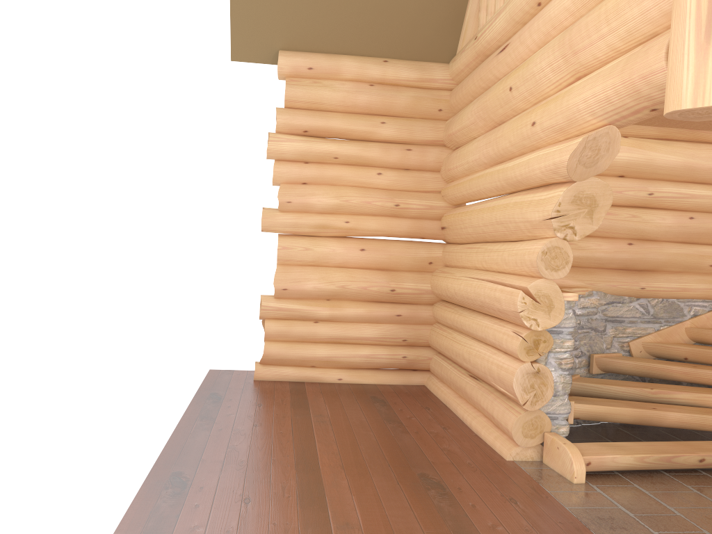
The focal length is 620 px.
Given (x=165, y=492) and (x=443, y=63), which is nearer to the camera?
(x=165, y=492)

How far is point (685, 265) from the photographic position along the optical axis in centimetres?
686

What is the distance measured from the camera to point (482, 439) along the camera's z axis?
6.06m

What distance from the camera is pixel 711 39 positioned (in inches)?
122

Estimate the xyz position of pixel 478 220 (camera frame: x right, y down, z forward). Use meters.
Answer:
(1.35, -0.52, 6.80)

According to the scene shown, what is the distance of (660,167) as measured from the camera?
6740mm

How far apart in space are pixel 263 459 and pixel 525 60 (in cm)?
427

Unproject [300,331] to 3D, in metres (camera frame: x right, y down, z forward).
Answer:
(-0.74, 0.86, 8.25)

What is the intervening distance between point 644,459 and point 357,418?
2.80m

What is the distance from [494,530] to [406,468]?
1.20 m

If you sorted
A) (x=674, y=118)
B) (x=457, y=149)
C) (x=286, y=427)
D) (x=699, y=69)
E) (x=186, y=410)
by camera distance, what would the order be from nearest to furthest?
1. (x=699, y=69)
2. (x=674, y=118)
3. (x=286, y=427)
4. (x=186, y=410)
5. (x=457, y=149)

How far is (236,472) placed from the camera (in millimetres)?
4834

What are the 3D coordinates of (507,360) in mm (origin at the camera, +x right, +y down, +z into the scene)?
(1396, 859, 5666)

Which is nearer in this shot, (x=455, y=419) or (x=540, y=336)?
(x=540, y=336)

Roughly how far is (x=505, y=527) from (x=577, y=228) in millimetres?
2463

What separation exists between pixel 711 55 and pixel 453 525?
3150 millimetres

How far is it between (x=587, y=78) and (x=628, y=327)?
349 centimetres

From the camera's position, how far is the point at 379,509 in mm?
4273

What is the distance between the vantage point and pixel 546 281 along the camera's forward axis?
17.7ft

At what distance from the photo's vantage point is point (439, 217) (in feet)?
27.7

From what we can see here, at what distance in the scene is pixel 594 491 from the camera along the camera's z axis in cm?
482

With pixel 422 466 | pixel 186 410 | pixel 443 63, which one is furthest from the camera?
pixel 443 63
